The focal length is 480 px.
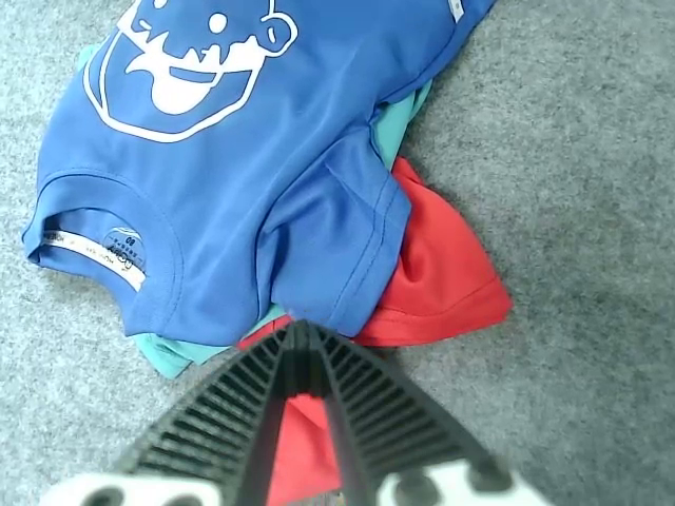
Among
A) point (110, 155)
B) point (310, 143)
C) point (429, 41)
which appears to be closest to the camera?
point (310, 143)

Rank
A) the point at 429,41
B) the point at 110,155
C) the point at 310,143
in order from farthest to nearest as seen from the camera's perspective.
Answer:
the point at 110,155 > the point at 429,41 > the point at 310,143

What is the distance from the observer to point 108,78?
289 mm

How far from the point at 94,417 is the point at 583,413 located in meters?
0.281

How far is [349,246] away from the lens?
23.7 cm

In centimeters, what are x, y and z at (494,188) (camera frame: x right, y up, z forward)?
(9.3, 3.9, 27.8)

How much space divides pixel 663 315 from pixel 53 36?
1.441 feet

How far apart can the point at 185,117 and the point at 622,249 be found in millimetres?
255

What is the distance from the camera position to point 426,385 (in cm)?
26.6

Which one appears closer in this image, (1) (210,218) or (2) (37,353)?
(1) (210,218)

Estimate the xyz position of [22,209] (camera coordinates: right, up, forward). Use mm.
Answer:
(-214, 31, 327)

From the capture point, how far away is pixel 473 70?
0.294 metres

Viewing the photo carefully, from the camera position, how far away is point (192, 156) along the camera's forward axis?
0.266m

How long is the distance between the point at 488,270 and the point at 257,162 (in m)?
0.133

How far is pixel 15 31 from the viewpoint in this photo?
0.358 metres

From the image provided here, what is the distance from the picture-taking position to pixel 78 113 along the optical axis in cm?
29.0

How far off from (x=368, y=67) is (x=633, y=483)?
0.828ft

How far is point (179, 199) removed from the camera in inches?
10.47

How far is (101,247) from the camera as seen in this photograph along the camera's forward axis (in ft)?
0.935

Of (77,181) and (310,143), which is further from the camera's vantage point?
(77,181)

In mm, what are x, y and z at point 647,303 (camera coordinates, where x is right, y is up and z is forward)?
(167, -26, 256)

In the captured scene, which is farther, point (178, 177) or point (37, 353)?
point (37, 353)

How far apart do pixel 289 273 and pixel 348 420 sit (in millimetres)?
153
